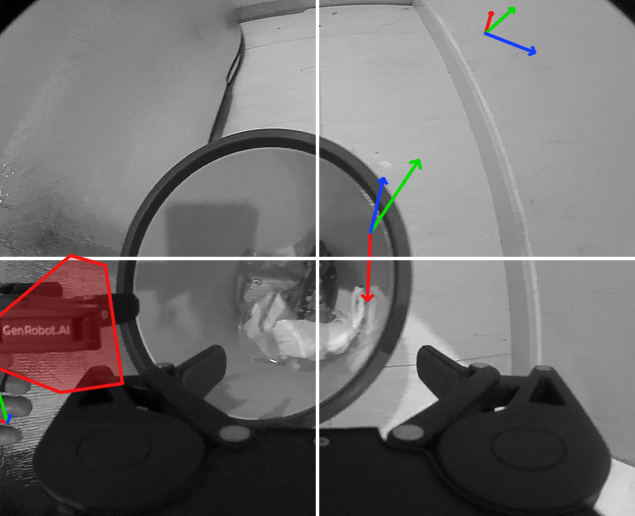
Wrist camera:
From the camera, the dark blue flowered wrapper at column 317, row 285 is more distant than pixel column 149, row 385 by 0.34 m.
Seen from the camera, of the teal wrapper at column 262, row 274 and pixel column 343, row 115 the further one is pixel column 343, row 115.
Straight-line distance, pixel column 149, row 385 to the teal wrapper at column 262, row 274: 0.36 m.
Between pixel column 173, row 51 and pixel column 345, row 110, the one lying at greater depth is pixel column 345, row 110.
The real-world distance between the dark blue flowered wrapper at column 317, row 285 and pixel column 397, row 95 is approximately 0.45 m.
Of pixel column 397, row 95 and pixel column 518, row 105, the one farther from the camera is pixel column 397, row 95.
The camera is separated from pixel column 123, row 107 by 0.28 m.
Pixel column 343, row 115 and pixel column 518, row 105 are 0.34 m apart.
